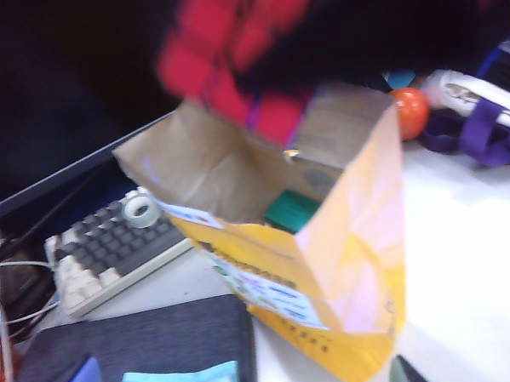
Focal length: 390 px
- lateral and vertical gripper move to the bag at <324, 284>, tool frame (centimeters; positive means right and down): [3, 7]
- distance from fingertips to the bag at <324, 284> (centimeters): 13
